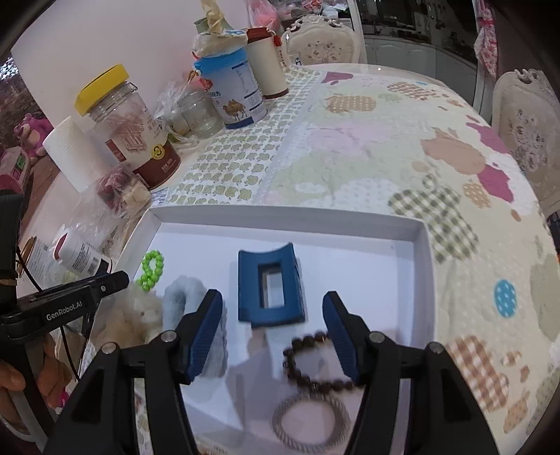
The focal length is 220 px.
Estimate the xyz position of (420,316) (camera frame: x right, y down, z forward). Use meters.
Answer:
(0.118, 0.060, 0.130)

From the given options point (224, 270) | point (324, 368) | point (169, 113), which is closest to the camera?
point (324, 368)

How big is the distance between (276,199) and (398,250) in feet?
0.49

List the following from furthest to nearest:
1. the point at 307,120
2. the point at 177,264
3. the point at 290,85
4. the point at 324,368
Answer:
the point at 290,85
the point at 307,120
the point at 177,264
the point at 324,368

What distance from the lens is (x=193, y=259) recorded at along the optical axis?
0.777 feet

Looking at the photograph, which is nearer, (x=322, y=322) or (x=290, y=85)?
(x=322, y=322)

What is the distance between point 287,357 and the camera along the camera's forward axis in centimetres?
14.9

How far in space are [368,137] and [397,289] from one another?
0.23m

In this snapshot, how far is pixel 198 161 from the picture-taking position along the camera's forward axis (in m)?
0.37

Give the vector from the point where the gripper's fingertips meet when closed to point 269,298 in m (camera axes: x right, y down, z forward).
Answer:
(-0.002, 0.016, 0.058)

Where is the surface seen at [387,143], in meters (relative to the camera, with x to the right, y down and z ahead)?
(0.173, -0.141, 0.258)

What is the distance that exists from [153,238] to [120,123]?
0.21 m

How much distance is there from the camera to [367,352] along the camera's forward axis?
2.74 inches

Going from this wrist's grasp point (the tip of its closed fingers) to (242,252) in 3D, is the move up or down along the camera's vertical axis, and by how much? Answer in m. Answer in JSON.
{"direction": "up", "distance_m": 0.025}

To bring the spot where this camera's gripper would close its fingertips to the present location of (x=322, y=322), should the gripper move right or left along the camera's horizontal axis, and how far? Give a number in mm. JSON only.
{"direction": "right", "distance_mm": 42}

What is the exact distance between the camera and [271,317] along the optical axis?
6.00 inches

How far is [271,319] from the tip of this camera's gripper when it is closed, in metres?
0.03

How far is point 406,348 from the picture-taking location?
0.07 meters

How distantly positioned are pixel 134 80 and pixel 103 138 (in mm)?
241

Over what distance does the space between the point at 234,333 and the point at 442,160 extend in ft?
1.12

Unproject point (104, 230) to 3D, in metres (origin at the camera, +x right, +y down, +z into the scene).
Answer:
(-0.284, -0.016, 0.288)

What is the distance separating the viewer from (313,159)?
0.28m

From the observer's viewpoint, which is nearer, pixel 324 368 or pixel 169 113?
pixel 324 368

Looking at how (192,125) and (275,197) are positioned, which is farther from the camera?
(192,125)

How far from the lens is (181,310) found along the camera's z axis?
156mm

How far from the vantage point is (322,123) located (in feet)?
1.07

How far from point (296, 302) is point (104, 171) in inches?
16.39
